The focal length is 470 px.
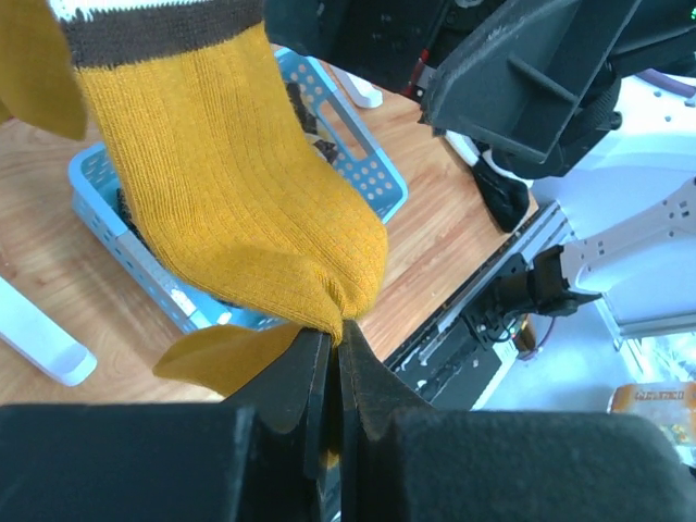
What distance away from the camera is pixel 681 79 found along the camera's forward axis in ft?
1.04

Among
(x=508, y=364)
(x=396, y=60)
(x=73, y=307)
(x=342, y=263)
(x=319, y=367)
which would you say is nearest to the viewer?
(x=319, y=367)

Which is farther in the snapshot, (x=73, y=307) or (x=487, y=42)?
(x=73, y=307)

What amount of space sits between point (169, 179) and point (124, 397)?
32.9 cm

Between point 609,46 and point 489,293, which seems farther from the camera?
point 489,293

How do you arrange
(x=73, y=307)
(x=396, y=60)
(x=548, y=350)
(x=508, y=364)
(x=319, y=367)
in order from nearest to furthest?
(x=319, y=367) < (x=396, y=60) < (x=73, y=307) < (x=508, y=364) < (x=548, y=350)

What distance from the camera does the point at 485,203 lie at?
0.79 metres

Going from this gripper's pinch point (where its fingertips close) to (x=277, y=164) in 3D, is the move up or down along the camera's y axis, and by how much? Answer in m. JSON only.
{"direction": "up", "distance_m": 0.050}

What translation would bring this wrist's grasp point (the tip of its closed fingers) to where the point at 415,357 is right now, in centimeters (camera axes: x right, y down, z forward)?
(9.2, 10.3, 45.4)

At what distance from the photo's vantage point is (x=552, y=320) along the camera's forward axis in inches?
31.95

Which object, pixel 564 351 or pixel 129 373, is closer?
pixel 129 373

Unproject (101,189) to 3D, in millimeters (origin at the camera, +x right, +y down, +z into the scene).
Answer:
(-223, -65, 416)

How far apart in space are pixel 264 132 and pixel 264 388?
0.09m

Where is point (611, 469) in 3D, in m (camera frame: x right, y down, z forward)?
(0.017, 0.014, 0.031)

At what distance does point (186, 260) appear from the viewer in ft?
0.42

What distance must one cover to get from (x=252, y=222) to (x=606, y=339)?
960 millimetres

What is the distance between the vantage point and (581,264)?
1.912ft

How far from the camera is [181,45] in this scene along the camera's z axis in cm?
11.9

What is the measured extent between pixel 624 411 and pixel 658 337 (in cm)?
20.3

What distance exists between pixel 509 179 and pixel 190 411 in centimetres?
80.8

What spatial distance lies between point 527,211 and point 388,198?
337 millimetres

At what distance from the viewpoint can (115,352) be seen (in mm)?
392

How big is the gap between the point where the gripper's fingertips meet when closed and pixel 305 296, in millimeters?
25

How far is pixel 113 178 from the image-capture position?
423 millimetres

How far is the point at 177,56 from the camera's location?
11.9 centimetres

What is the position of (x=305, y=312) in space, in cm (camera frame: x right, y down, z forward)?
(-1.2, 1.4, 12.6)

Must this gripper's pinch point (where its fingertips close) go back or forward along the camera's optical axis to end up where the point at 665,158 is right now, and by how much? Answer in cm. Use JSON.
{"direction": "forward", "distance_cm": 18.0}
